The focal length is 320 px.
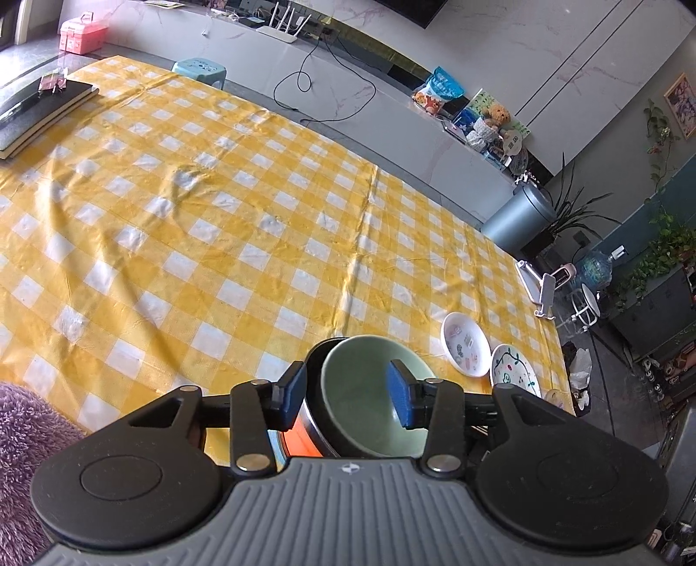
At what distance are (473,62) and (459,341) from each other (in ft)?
5.292

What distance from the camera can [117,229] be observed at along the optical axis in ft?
0.874

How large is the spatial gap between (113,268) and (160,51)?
67.24 inches

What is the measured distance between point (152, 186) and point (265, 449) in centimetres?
36.5

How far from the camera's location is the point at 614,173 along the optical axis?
1528mm

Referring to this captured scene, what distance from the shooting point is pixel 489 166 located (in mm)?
1519

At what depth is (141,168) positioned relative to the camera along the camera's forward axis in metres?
0.320

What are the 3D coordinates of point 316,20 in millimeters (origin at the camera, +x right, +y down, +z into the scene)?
(-171, -1391, 1240)

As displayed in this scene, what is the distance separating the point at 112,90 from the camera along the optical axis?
14.11 inches

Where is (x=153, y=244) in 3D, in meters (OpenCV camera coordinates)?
(-0.197, -0.046, 0.283)

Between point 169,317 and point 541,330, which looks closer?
point 169,317

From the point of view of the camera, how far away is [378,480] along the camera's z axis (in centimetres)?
5.5

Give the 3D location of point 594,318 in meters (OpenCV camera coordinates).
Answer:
(1.727, 0.196, 1.800)

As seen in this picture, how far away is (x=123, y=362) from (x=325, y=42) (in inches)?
68.79

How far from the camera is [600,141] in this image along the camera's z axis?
4.654 ft

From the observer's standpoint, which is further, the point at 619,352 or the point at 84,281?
the point at 619,352

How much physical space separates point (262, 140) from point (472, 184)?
1.439m

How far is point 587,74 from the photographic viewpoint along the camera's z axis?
1.131 m

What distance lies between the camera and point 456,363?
40.4 cm

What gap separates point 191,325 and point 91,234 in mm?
148

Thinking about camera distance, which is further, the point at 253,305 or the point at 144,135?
the point at 144,135

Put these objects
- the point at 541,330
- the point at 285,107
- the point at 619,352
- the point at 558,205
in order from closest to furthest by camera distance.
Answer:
the point at 541,330 → the point at 285,107 → the point at 558,205 → the point at 619,352

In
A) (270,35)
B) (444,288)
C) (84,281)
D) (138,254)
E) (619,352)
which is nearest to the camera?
(84,281)
